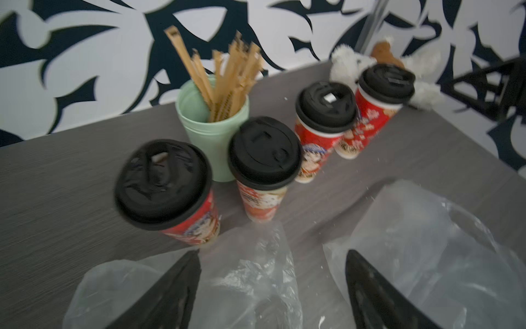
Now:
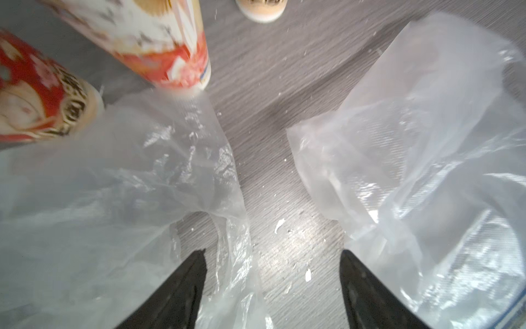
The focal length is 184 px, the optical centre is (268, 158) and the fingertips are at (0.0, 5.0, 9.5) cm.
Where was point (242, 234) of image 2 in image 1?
[298, 319]
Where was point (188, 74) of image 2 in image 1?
[272, 213]
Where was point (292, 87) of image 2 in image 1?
[322, 218]
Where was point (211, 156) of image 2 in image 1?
[281, 258]
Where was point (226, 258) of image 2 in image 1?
out of view
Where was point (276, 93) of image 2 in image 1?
[313, 222]
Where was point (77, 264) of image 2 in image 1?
out of view
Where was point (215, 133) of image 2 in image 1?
[285, 245]
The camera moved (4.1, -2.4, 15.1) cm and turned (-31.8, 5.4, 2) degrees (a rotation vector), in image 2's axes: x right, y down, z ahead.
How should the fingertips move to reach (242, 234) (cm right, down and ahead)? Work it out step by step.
Match in image 1: (298, 319)
Lens distortion: small, but non-square pixels can throw off triangulation
Depth by eye ≈ 18.5 cm
Right of the camera ≈ -2.6 cm
Down from the camera ≈ 7.1 cm
From the fingertips = (right, down, depth) - fingertips = (-2.6, 7.1, 18.5) - (0.0, 5.0, 9.5) = (-2.6, 2.1, 9.0) cm
Between the fingers? no
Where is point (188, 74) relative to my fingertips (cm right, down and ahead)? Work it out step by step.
Match in image 1: (272, 213)
Lens distortion: small
Without the rotation = (272, 213) rotated by (31.8, -5.4, -2) degrees = (254, 108)
Parallax in x = 254 - 188 = 66 px
Pixels from centre = 254 - 268 = -14 px
Depth = (focal length × move right - pixels from centre × move ahead) / parallax = (184 × 4.1 - (-14) × 15.1) / 66 = (754.4 - (-211.4)) / 66 = 965.8 / 66 = 14.6 cm
Right of the camera ≈ -6.4 cm
Down from the camera ≈ -6.3 cm
From the fingertips = (right, down, depth) - fingertips = (-6.4, -6.3, 14.6) - (0.0, 5.0, 9.5) = (-6.4, -11.3, 5.1) cm
Between the fingers? no
